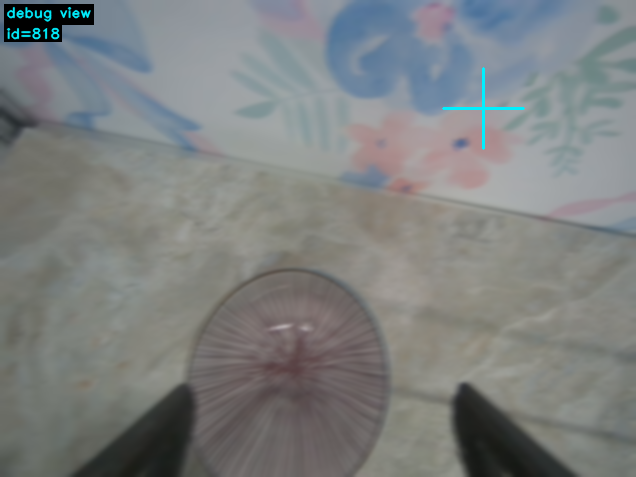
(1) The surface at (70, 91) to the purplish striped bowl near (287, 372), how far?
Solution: 308 mm
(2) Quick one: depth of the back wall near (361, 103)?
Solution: 215 mm
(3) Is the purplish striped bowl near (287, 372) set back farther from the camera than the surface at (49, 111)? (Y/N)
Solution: N
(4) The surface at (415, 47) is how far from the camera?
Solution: 173 mm
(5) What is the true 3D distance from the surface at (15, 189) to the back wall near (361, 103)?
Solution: 323 mm
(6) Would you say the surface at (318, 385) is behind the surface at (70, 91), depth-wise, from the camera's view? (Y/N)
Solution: N
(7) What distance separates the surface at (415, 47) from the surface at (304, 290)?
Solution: 165 mm
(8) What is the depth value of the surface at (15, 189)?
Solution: 254 mm
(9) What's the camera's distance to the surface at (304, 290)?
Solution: 178 mm
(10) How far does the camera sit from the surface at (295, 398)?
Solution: 176 mm
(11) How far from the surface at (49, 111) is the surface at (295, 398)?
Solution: 360 mm
